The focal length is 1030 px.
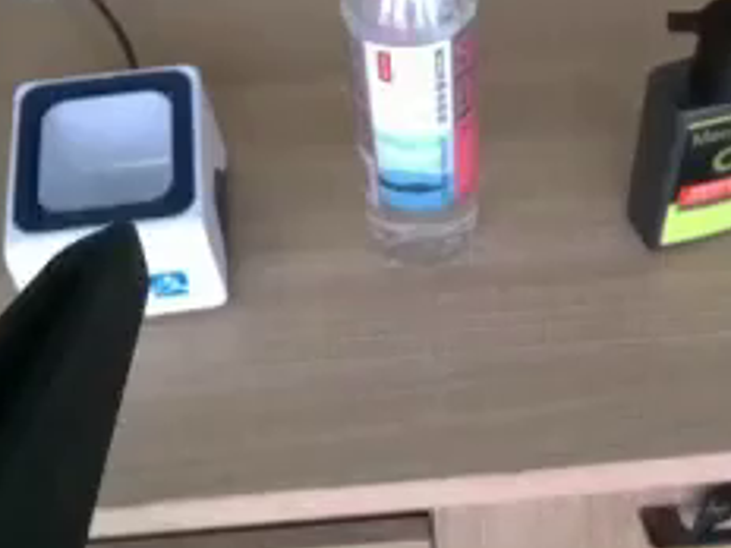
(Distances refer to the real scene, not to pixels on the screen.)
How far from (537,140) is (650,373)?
162mm

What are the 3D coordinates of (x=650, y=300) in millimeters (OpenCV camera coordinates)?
(146, 14, 515)

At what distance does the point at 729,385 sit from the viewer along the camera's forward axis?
1.582 feet

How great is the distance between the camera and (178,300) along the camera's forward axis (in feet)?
1.706

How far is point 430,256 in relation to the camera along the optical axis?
53.3 cm

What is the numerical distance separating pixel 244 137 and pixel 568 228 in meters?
0.191

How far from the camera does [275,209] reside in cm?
56.3

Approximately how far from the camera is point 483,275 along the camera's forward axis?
0.531 metres

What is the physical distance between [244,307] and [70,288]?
0.417 metres

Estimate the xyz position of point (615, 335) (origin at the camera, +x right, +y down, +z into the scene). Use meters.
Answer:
(0.125, 0.030, 0.504)

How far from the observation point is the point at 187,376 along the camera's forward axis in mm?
504

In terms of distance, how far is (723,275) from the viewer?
0.522 metres

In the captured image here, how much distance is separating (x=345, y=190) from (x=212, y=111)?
0.267 feet

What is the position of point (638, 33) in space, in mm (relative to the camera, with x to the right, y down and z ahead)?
(171, -150, 634)

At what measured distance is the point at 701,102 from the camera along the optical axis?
17.96 inches

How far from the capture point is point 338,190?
570 mm
